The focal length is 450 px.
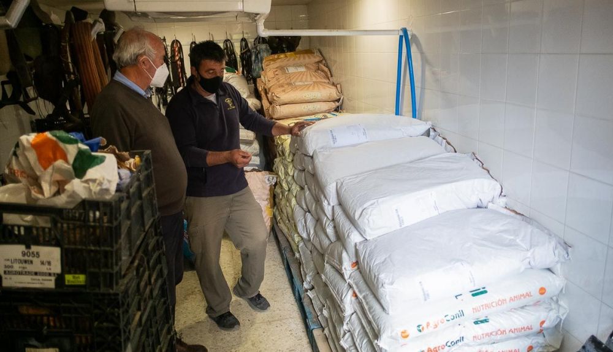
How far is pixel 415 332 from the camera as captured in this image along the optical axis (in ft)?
5.53

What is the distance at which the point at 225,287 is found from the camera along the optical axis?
2.80 metres

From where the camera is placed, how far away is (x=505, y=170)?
81.9 inches

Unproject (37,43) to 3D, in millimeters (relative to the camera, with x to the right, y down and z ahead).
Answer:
(-1860, -914, 3090)

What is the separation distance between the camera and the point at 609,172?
5.06 feet

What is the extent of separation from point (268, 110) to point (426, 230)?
2816mm

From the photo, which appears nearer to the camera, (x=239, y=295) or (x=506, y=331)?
(x=506, y=331)

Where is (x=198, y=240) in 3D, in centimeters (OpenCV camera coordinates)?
(-65, 39, 268)

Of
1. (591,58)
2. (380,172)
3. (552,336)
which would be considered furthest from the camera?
(380,172)

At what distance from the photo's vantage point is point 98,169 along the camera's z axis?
1145 mm

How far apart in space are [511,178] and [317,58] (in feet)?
10.3

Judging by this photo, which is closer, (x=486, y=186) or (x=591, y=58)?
(x=591, y=58)

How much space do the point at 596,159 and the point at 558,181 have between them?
205mm

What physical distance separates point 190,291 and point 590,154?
2.60m

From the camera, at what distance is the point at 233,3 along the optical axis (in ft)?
7.70

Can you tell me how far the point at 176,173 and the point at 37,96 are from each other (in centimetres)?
164

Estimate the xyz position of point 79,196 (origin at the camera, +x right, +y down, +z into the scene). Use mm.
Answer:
(-563, 51, 1109)

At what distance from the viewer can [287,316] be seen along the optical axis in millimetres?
2855

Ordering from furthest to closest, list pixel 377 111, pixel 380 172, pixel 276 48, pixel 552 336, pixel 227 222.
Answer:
pixel 276 48 > pixel 377 111 > pixel 227 222 > pixel 380 172 > pixel 552 336

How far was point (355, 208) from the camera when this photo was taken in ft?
6.61

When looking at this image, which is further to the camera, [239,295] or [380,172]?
[239,295]

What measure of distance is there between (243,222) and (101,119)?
1.10 metres

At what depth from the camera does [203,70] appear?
2516mm
